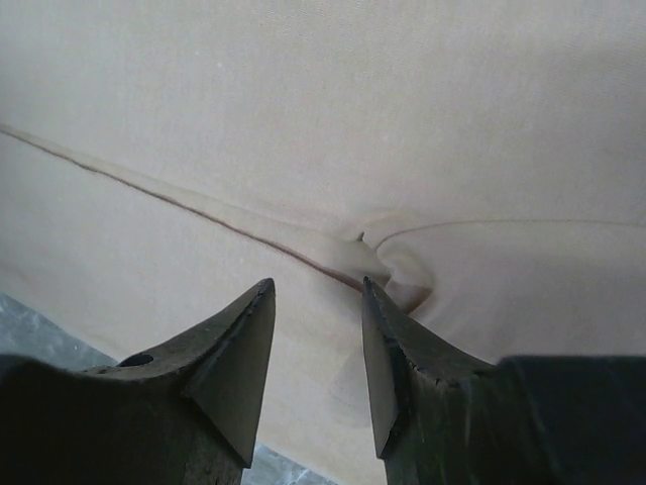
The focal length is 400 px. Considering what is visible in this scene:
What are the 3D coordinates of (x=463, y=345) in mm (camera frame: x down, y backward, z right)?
(41, -157, 53)

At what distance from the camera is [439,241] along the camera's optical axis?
0.15 m

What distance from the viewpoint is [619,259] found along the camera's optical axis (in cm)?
12.9

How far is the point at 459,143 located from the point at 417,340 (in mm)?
81

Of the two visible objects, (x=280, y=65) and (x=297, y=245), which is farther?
(x=297, y=245)

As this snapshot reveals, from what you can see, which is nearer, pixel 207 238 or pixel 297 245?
pixel 297 245

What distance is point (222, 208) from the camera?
0.20 metres

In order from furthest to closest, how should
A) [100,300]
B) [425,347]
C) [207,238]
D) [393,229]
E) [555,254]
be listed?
1. [100,300]
2. [207,238]
3. [393,229]
4. [555,254]
5. [425,347]

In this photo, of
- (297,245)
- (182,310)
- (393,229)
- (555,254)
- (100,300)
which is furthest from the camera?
(100,300)

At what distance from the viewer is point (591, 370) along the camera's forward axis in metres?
0.03

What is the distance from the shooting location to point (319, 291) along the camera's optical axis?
18.3 cm

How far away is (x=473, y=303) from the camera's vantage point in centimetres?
15.2

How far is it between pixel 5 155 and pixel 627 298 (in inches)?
13.80

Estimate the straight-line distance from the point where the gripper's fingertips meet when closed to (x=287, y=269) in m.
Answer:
0.04

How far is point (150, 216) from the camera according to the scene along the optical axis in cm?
21.8

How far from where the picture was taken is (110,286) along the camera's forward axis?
25.2 cm

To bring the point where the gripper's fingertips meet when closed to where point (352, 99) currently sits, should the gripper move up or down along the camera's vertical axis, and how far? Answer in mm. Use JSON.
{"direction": "up", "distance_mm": 72}

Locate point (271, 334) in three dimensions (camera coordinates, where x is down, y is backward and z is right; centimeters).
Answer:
(3.4, -14.2, -2.1)

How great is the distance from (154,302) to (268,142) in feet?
0.43

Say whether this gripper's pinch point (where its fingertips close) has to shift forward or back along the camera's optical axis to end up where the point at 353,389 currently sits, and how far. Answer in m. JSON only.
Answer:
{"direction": "forward", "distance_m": 0.041}

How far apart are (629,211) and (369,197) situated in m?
0.09

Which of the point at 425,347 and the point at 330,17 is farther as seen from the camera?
the point at 330,17

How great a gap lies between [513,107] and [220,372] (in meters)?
0.12

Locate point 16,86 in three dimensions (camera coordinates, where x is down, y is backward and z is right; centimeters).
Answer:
(-9.3, -23.6, -18.9)

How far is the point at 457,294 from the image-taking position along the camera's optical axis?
153 mm

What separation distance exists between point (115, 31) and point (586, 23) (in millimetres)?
200

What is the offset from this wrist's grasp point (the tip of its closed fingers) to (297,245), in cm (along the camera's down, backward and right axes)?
(-1.6, -3.3, -1.0)
